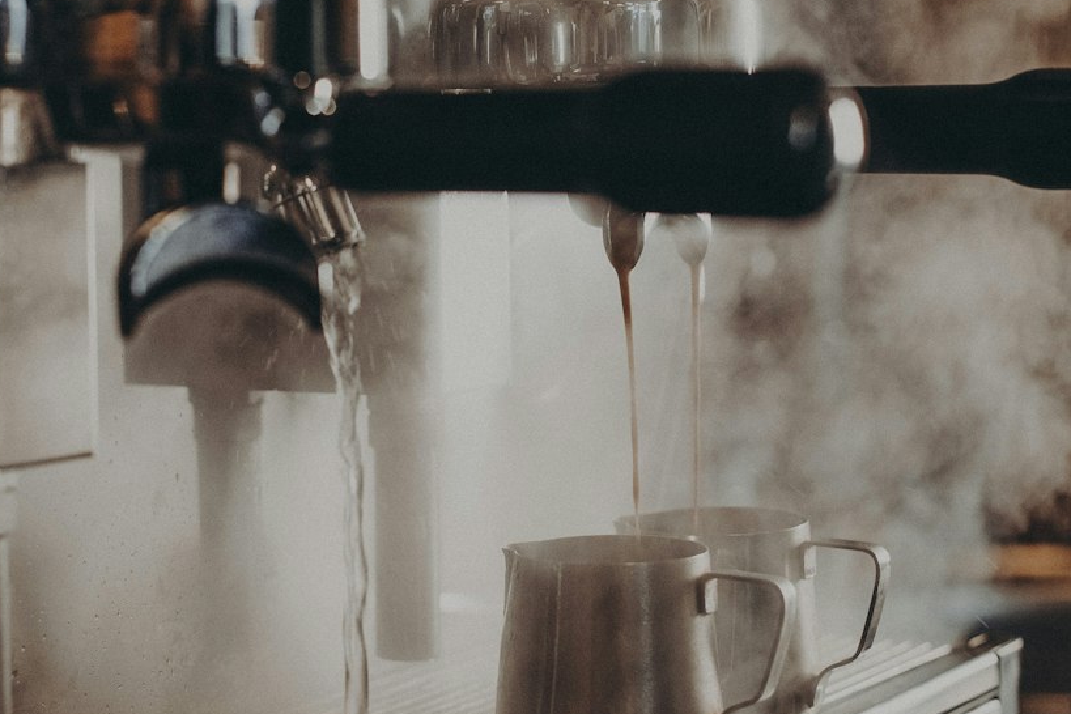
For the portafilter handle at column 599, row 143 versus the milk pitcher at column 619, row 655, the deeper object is the milk pitcher.
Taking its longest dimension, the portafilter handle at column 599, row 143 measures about 0.117 m.
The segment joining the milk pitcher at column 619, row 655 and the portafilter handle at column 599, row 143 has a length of 0.331 m.
